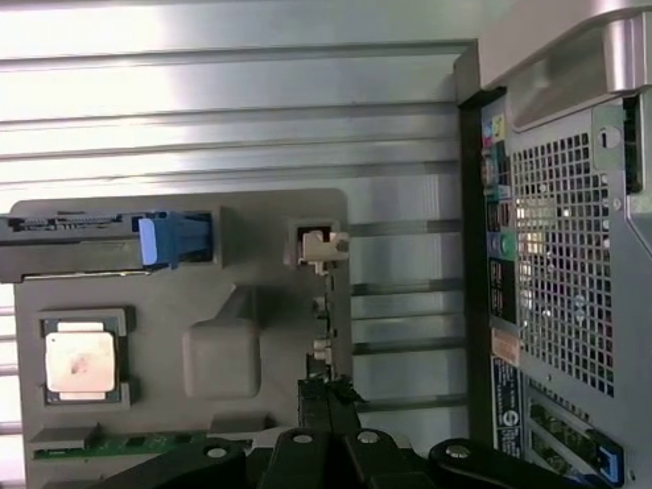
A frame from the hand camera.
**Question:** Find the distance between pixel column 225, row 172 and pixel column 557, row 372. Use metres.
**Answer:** ~0.228m

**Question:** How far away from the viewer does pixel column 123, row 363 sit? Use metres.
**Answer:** Maybe 0.328m.

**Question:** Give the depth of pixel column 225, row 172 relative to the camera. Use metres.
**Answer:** I'd say 0.342m.

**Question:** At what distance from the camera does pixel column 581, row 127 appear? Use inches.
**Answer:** That's 9.0in.

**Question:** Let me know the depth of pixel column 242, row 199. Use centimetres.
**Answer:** Its depth is about 33.8cm.

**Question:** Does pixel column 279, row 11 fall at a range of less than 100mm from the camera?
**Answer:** No

